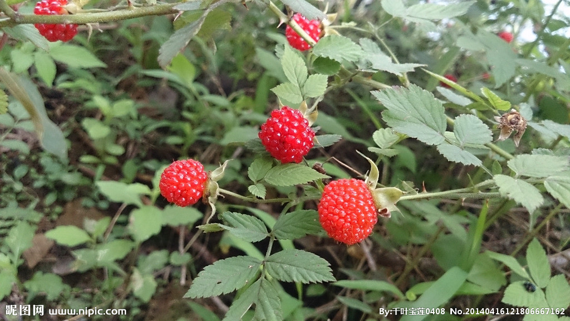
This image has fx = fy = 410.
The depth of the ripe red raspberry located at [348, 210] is 12 centimetres.
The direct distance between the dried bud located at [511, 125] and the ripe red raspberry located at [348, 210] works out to 6 centimetres.
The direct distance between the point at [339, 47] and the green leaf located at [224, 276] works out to 9 centimetres.
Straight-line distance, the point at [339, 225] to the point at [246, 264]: 3 centimetres.
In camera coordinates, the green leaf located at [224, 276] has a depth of 12 centimetres.
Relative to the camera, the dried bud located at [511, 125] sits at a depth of 13 centimetres.
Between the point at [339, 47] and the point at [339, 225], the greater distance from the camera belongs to the point at [339, 47].
